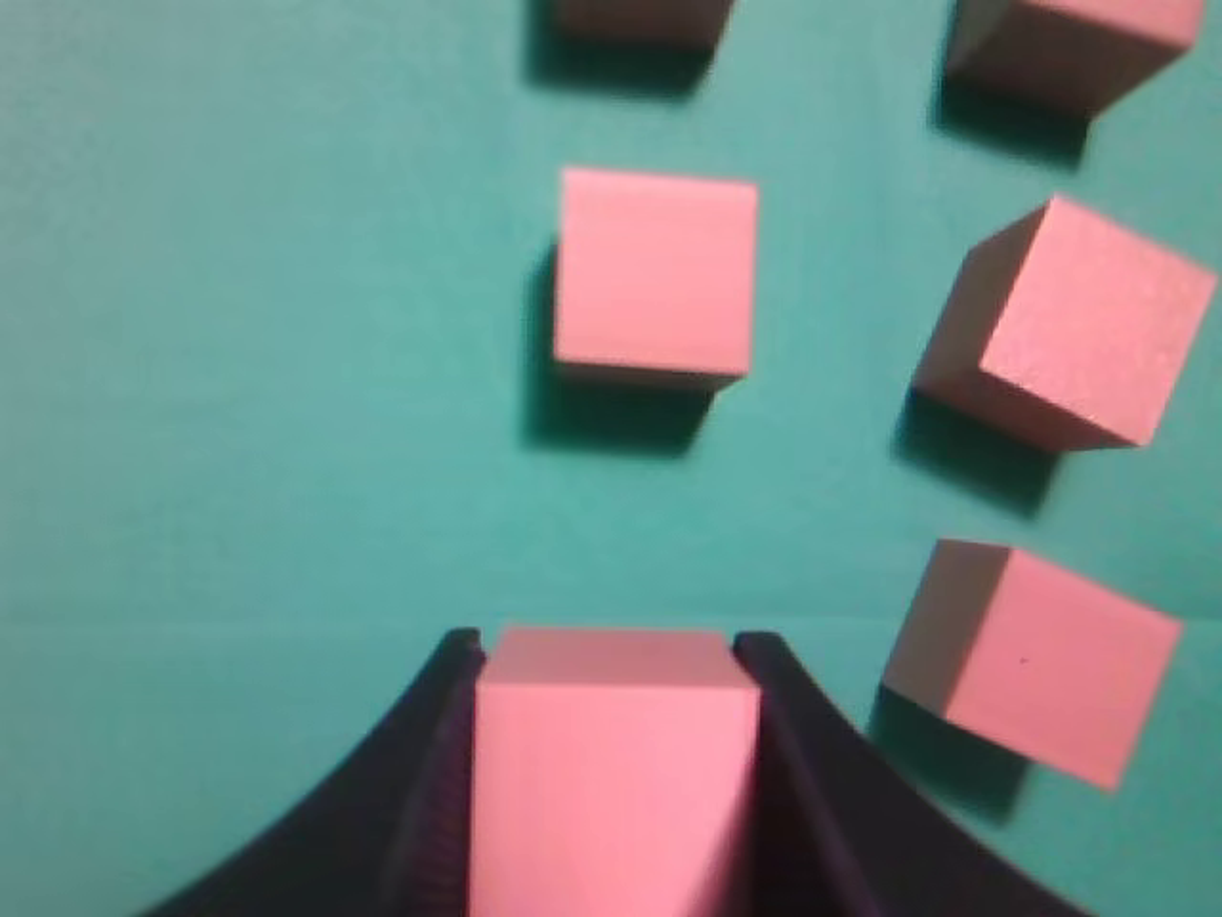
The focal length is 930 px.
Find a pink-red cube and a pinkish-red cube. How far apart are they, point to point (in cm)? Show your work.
Pink-red cube: at (655, 272), depth ≈ 14.5 cm
Pinkish-red cube: at (1066, 56), depth ≈ 16.1 cm
Gap in the image plane ≈ 8.1 cm
Depth gap = 16.1 − 14.5 = 1.6 cm
Total distance = √(gap in the image plane² + depth gap²) = √(8.1² + 1.6²) = 8.3 cm
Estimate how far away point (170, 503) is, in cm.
16.9
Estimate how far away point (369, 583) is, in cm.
17.1
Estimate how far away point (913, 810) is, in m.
0.076
